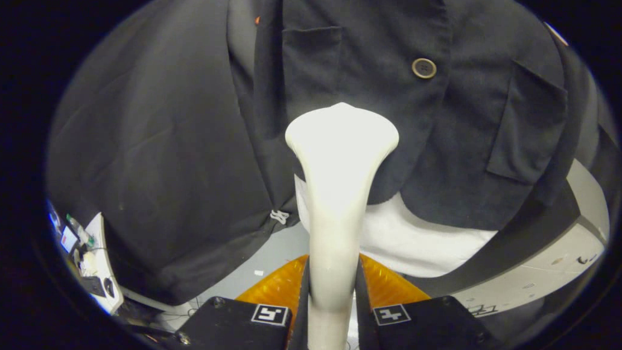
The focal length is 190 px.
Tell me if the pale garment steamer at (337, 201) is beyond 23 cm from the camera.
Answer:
no
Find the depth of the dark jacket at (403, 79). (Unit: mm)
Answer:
135 mm
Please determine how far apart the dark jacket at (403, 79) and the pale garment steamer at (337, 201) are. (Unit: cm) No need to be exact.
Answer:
13 cm
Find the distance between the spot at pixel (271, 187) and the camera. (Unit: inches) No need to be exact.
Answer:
49 in
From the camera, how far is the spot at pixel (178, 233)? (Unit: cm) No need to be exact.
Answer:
87 cm
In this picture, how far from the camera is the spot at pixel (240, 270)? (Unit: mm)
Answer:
1087 mm
